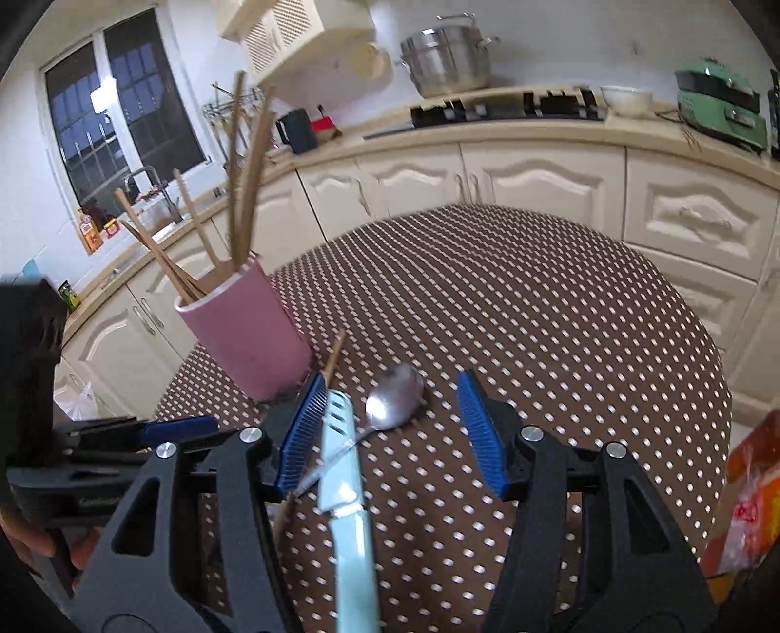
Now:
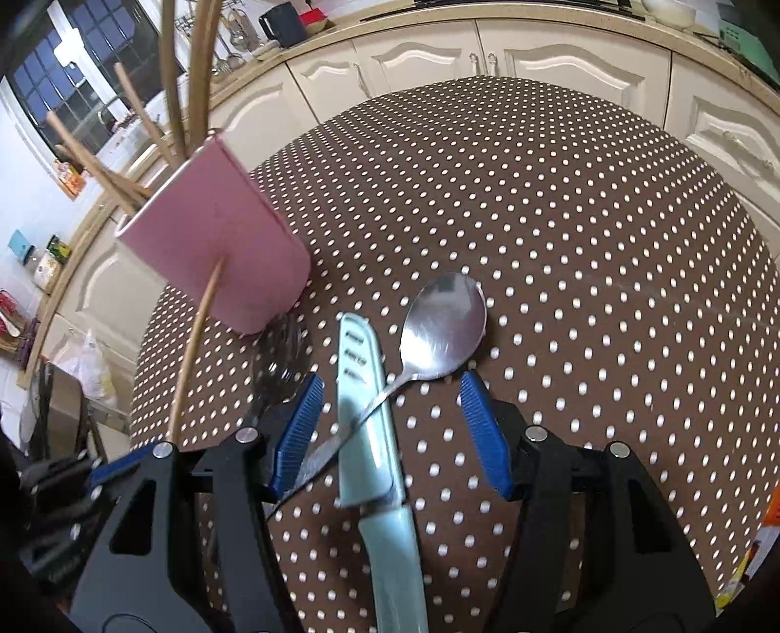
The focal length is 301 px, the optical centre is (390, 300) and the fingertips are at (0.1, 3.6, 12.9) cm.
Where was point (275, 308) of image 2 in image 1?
[282, 384]
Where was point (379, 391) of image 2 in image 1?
[352, 439]
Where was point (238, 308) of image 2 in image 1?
[256, 379]
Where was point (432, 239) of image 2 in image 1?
[401, 344]
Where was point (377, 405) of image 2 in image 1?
[350, 447]
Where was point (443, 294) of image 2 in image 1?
[399, 378]
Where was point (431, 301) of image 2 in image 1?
[392, 381]
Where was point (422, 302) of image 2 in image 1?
[386, 382]
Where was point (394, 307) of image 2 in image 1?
[368, 388]
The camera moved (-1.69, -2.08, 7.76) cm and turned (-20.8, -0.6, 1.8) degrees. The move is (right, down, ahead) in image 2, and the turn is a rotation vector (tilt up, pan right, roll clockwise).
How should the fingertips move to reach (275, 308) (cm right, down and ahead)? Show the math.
Same point in image 1: (282, 384)
Lens distortion: too large to triangulate
Estimated depth ≈ 18.1 cm
Right of the camera ≈ -7.3 cm
Down from the camera ≈ 0.5 cm
From the fingertips = (right, down, depth) − fingertips = (-7.3, 0.5, 18.1) − (0.1, 3.6, 12.9) = (-7.4, -3.1, 5.2) cm
Between the fingers? no
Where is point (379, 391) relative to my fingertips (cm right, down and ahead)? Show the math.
Same point in image 1: (352, 439)
Lens distortion: too large to triangulate
Estimated depth ≈ 13.9 cm
Right of the camera = (x − centre x) × depth / focal length = (379 − 390) × 13.9 / 301 = -0.5 cm
Down from the camera = (y − centre y) × depth / focal length = (391 − 300) × 13.9 / 301 = 4.2 cm
From the fingertips = (right, down, depth) − fingertips = (-0.5, 4.2, 13.9) − (0.1, 3.6, 12.9) = (-0.6, 0.6, 1.0) cm
Between the fingers? maybe
